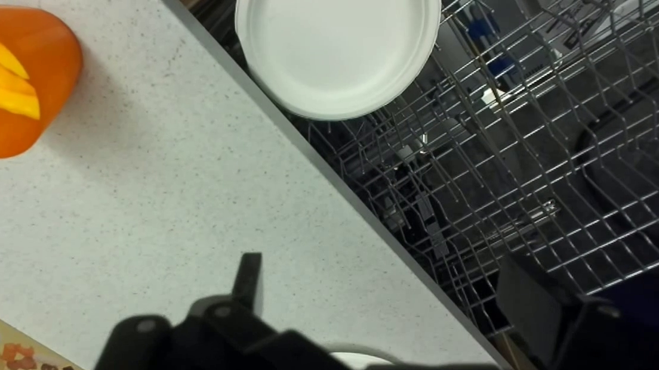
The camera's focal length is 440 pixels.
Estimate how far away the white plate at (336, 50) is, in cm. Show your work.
Physical size ≈ 12.3 cm
Edges: (246, 58), (427, 58)
Size in pixels = 427 - 246 = 181 px
Distance = focal length × physical size / size in pixels = 440 × 12.3 / 181 = 29.9 cm
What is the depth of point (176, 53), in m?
0.287
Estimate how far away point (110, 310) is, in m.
0.431
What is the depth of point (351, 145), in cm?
63.5
